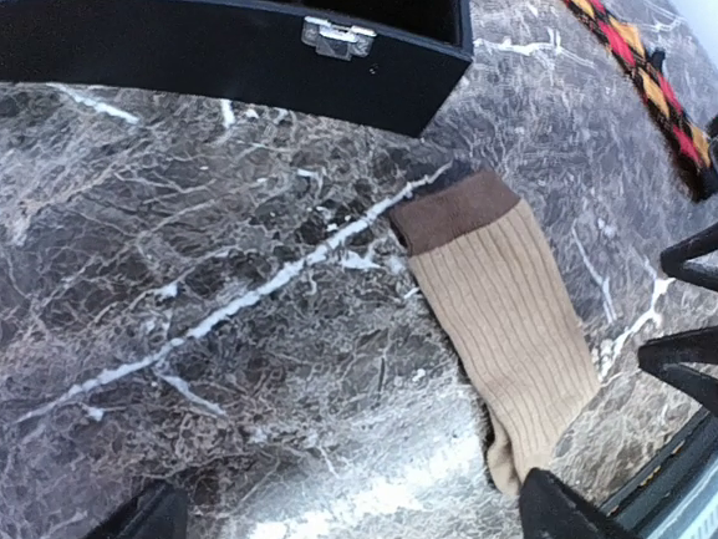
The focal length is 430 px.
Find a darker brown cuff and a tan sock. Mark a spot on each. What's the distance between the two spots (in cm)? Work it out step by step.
Darker brown cuff: at (431, 220), depth ≈ 22.4 cm
Tan sock: at (483, 267), depth ≈ 22.7 cm
Gap across the image ≈ 3.9 cm
Depth gap = 22.7 − 22.4 = 0.3 cm
Distance = √(gap across the image² + depth gap²) = √(3.9² + 0.3²) = 3.9 cm
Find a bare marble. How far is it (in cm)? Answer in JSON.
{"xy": [193, 310], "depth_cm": 19.8}
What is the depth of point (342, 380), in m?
0.206
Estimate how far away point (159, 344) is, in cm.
19.1
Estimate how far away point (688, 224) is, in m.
0.297
